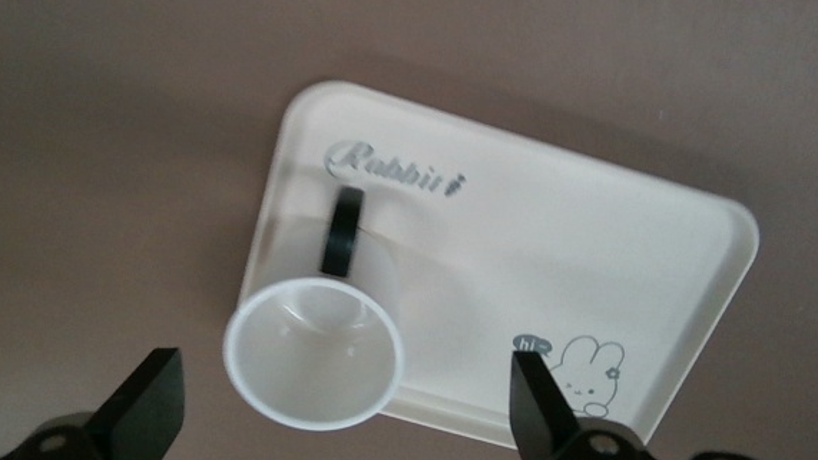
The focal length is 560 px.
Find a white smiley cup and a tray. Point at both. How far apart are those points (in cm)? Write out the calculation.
White smiley cup: pixel (314, 357), depth ≈ 34.8 cm
Tray: pixel (585, 261), depth ≈ 36.3 cm
Offset in the image plane ≈ 18.5 cm
Depth offset = 36.3 − 34.8 = 1.5 cm
Straight-line distance = √(offset in the image plane² + depth offset²) = √(18.5² + 1.5²) = 18.6 cm
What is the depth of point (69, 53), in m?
0.336
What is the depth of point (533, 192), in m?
0.350
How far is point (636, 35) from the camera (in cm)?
32.0
